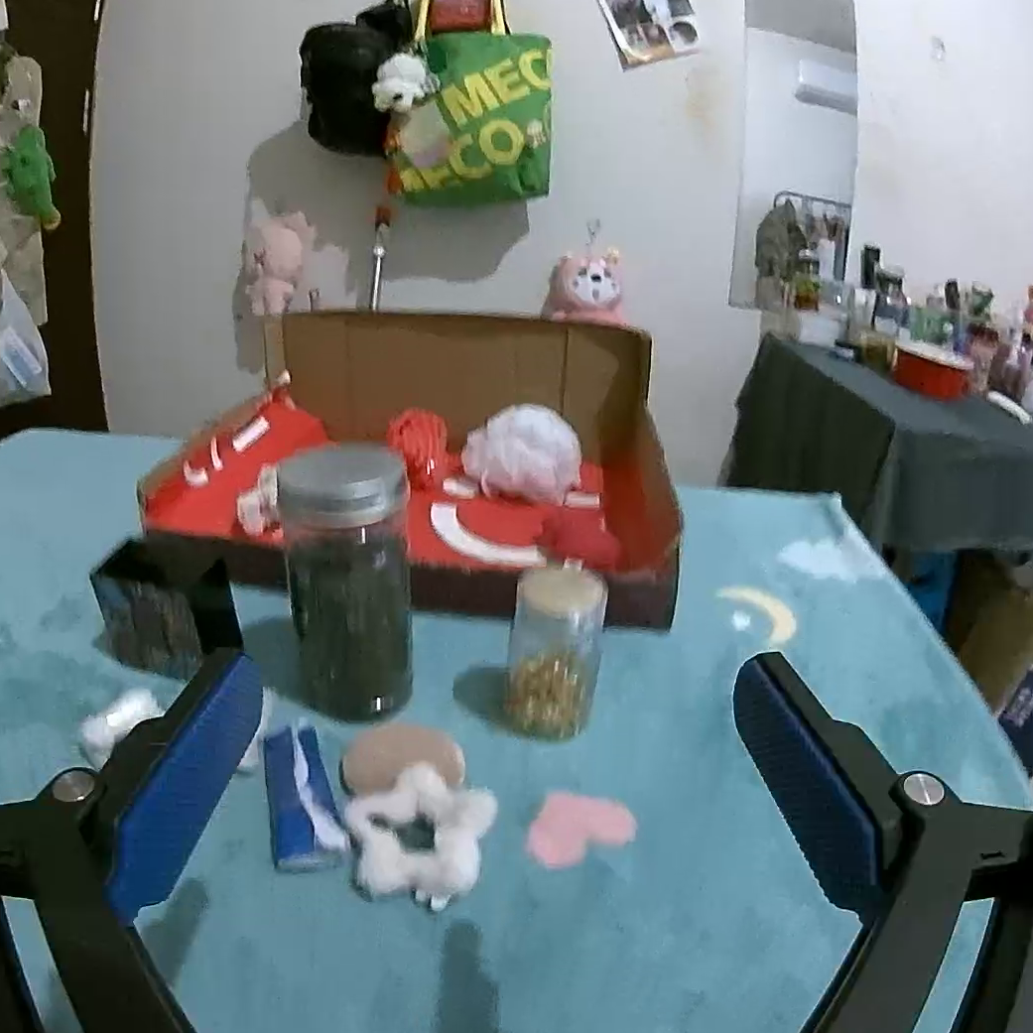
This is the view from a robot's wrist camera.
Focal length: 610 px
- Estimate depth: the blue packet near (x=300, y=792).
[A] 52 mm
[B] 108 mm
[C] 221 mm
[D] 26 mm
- C
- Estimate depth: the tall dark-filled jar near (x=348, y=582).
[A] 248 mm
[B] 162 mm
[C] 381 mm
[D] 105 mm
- A
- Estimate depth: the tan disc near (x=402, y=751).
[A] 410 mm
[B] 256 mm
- B
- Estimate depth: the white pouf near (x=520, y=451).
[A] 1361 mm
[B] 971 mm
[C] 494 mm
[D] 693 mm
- C
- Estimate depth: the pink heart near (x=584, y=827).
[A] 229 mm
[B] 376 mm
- A
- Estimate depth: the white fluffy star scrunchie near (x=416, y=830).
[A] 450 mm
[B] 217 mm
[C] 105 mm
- B
